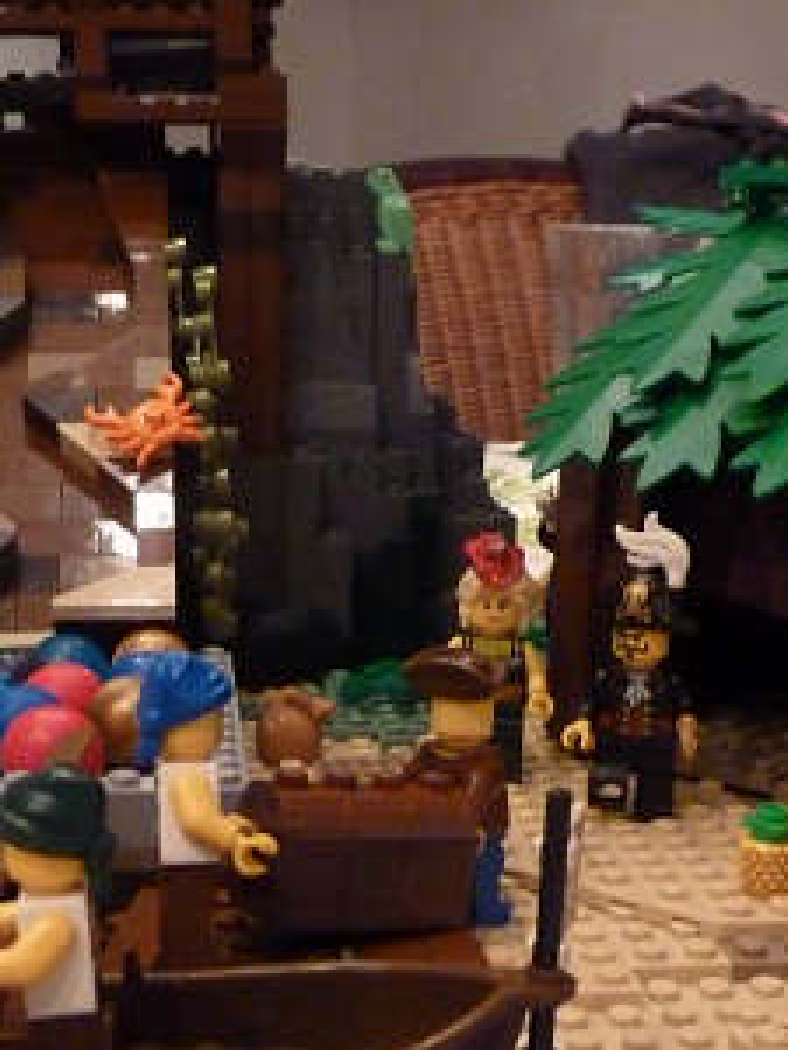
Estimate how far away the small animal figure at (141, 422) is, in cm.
34.5
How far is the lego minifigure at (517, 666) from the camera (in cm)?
32.4
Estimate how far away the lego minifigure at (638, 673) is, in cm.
30.7
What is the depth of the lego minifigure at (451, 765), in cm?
26.0
